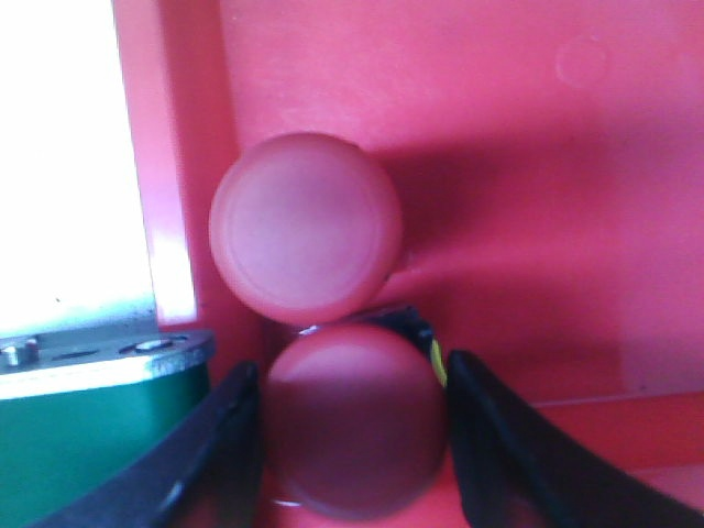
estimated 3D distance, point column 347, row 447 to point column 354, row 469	0.4 centimeters.
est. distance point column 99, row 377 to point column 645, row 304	16.1 centimeters.
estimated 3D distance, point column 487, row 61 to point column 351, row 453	13.2 centimeters.
